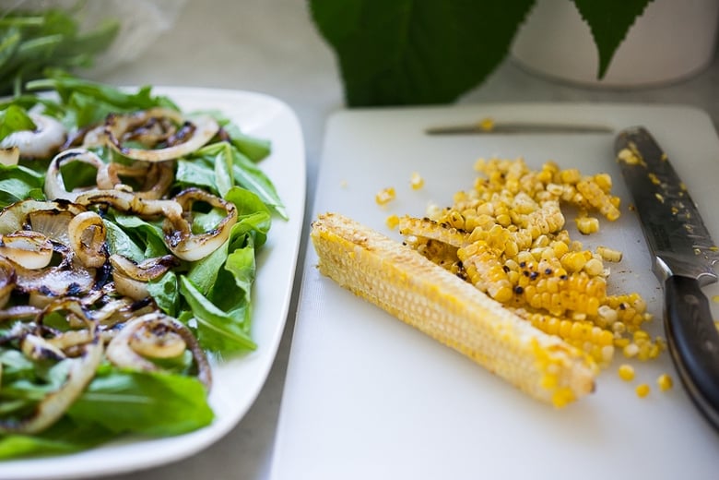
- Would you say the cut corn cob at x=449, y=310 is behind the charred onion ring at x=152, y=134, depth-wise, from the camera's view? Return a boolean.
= false
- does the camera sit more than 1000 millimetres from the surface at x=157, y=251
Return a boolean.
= false
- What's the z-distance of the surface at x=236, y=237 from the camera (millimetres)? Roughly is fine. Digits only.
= 592
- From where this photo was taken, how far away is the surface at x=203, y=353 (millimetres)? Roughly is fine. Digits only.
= 540
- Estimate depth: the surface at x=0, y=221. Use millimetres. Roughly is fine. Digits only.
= 582
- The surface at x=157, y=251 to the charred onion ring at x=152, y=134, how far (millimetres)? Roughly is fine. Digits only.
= 102
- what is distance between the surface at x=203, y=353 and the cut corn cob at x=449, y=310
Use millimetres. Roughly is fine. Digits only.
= 117
